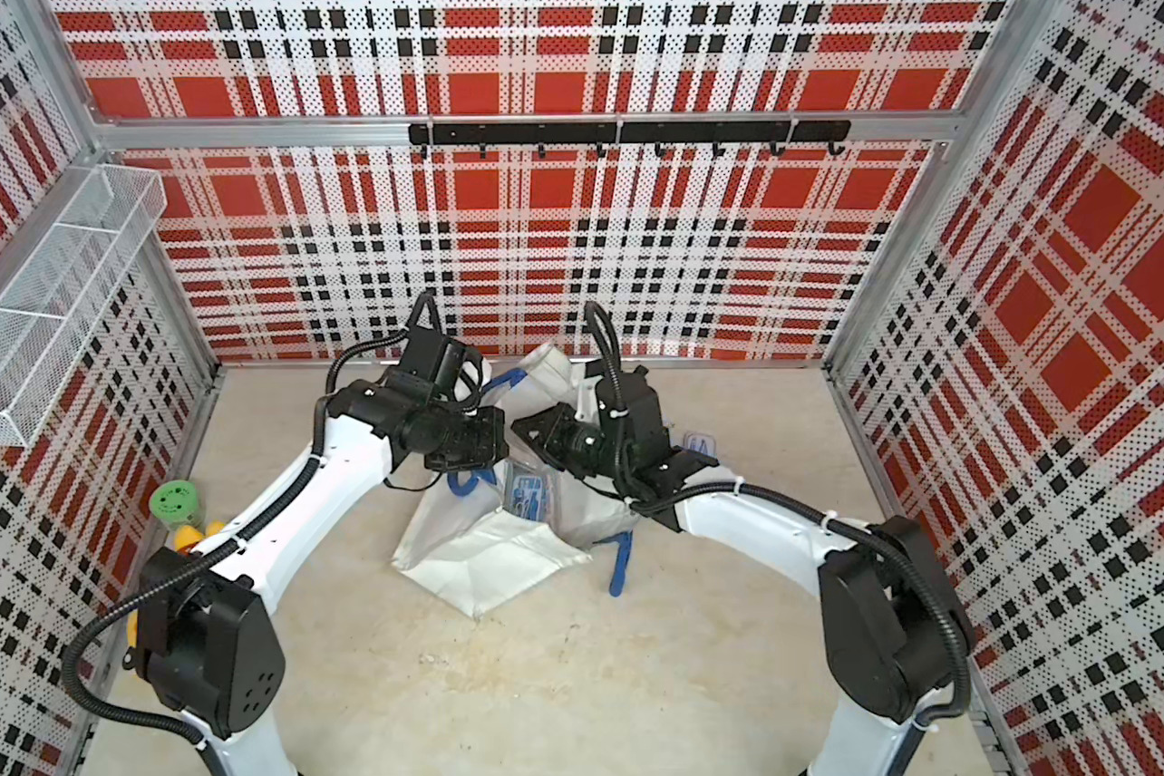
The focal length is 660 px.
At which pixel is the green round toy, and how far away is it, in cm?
(175, 501), 99.5 cm
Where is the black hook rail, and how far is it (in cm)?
(540, 134), 89.5 cm
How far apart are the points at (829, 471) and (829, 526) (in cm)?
60.8
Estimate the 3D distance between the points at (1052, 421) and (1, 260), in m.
1.239
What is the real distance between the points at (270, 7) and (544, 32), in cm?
33.6
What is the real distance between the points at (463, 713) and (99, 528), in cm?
57.8
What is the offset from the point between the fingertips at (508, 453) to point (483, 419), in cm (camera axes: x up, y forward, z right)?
4.2, -9.3, -2.9
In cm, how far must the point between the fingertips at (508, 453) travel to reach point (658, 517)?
22.6
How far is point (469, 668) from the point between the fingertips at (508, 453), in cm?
29.4
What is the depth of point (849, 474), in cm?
107.5
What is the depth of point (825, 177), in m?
0.994
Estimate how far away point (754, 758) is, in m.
0.820
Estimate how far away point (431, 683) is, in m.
0.868
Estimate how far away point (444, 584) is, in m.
0.898
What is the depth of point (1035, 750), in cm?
82.8
